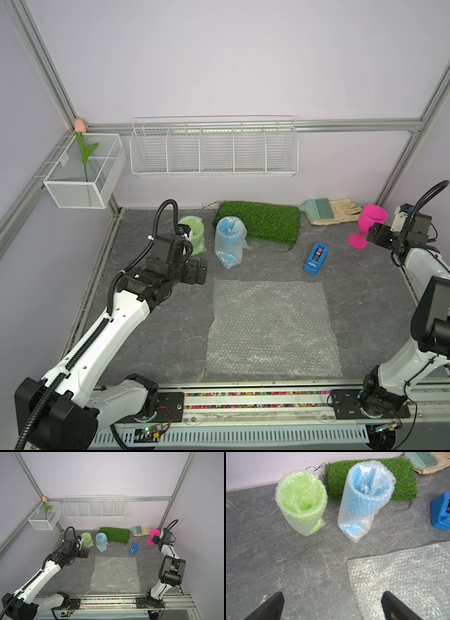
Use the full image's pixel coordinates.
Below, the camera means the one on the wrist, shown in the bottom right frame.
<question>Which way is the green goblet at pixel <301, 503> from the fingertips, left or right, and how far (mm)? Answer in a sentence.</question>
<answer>The side-to-side move that centers the gripper on the green goblet at pixel <301, 503> is 63 millimeters left.</answer>
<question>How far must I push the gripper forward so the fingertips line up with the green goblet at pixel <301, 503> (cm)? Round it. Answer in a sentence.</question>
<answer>The approach-axis offset between the TCP and the green goblet at pixel <301, 503> is 17 centimeters.</answer>
